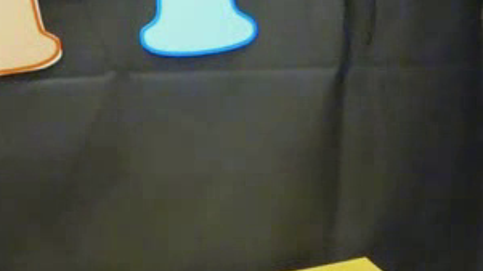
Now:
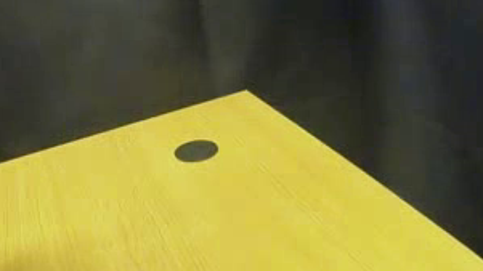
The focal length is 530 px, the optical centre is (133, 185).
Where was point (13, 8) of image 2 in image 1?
[150, 138]
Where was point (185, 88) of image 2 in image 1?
[306, 253]
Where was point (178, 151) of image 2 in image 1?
out of view
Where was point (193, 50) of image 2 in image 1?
[323, 218]
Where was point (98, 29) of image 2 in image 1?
[234, 175]
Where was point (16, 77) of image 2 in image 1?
[137, 212]
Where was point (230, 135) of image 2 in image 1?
out of view
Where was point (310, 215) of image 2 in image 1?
out of view
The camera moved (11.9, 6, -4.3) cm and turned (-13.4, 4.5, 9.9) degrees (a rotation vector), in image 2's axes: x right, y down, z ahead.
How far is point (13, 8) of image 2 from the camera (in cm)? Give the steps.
In image 1: (150, 138)
Lens distortion: too large to triangulate
Depth ≈ 73.4 cm
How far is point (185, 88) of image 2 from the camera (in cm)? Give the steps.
In image 1: (306, 253)
Lens distortion: too large to triangulate
Depth ≈ 83.1 cm
